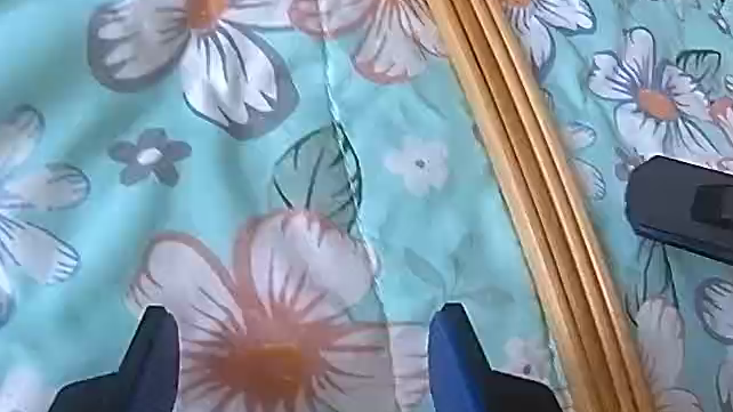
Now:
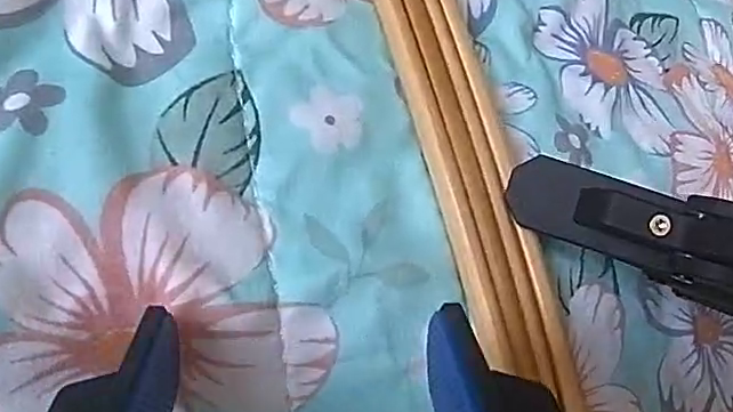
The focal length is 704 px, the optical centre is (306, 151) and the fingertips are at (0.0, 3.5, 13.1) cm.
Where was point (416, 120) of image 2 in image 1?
[493, 161]
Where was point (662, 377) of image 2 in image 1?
[721, 381]
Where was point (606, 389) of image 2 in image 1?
[672, 393]
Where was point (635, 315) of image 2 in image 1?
[693, 326]
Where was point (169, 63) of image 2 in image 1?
[278, 119]
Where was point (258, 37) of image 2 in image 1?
[353, 93]
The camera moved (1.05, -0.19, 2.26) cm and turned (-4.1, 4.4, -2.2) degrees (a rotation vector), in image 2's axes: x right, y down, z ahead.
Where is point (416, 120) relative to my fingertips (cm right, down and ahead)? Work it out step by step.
Match in image 1: (493, 161)
Lens distortion: too large to triangulate
Depth ≈ 17.6 cm
Right of the camera = (x - centre x) * depth / focal length = (416 - 306) * 17.6 / 704 = 2.8 cm
Down from the camera = (y - centre y) * depth / focal length = (120 - 151) * 17.6 / 704 = -0.8 cm
From the fingertips = (right, down, depth) - fingertips = (2.8, -0.8, 17.6) - (0.0, 3.5, 13.1) = (2.8, -4.3, 4.5) cm
Between the fingers? no
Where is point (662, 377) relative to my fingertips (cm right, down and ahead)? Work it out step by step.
Match in image 1: (721, 381)
Lens distortion: too large to triangulate
Depth ≈ 18.3 cm
Right of the camera ≈ 10.7 cm
Down from the camera ≈ 6.7 cm
From the fingertips = (right, down, depth) - fingertips = (10.7, 6.7, 18.3) - (0.0, 3.5, 13.1) = (10.7, 3.2, 5.2) cm
Between the fingers? no
